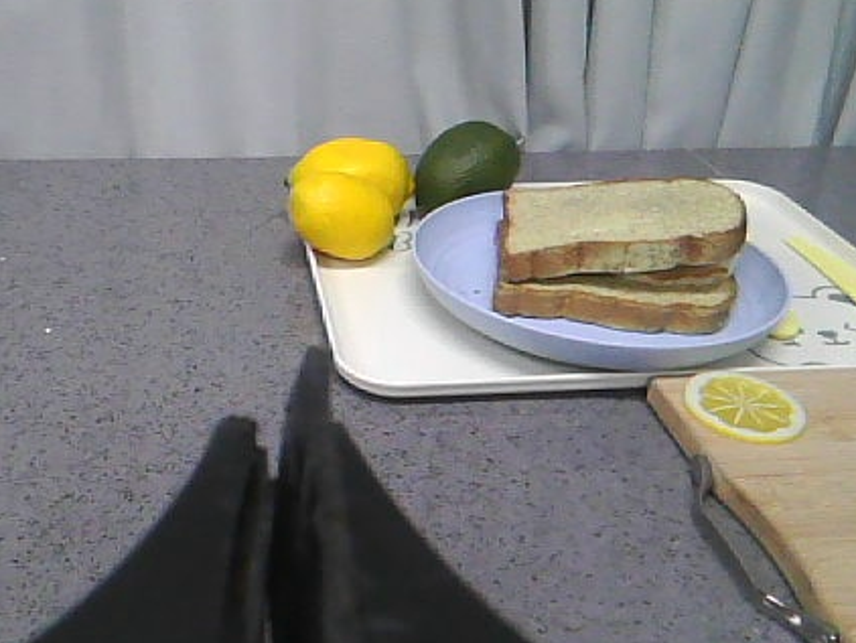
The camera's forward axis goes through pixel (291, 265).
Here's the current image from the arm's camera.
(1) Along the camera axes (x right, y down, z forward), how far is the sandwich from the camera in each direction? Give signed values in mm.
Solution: [194, -6, 573]
